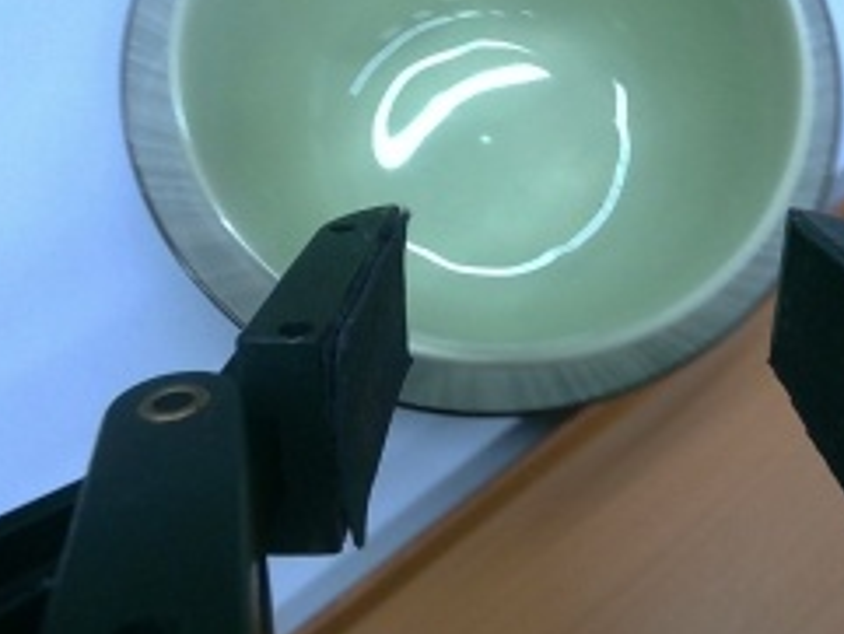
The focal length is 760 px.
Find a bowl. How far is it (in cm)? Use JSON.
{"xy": [492, 103], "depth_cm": 21.5}
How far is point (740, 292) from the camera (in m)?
0.180
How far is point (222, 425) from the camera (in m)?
0.064
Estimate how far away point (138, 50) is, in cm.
18.9
